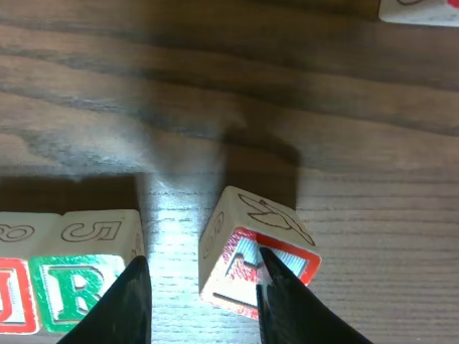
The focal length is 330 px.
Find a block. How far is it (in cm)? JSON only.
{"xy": [252, 222], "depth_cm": 10.1}
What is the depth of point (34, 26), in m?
0.107
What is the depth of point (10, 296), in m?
0.103
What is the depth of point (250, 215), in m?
0.105
